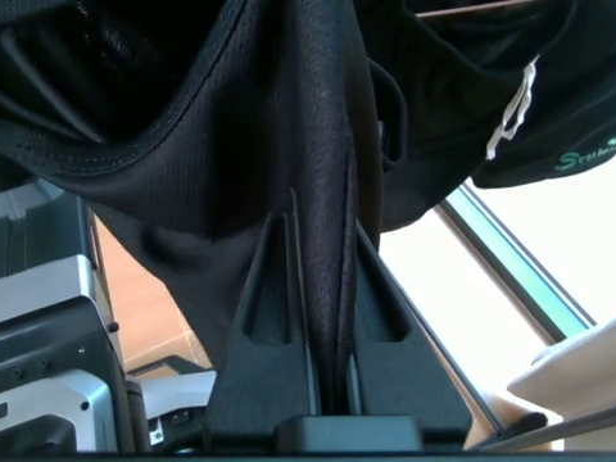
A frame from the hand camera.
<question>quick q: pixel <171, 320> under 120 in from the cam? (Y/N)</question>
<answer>Y</answer>
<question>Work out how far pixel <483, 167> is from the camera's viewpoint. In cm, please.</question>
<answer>It's about 61.8 cm away.</answer>
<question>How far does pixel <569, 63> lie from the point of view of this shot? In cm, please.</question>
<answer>Around 47.5 cm.</answer>
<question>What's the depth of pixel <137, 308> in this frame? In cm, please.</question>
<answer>It's 130.6 cm away.</answer>
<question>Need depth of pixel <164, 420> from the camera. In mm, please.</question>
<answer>Looks like 912 mm.</answer>
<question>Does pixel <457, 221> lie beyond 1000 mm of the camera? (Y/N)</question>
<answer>Y</answer>
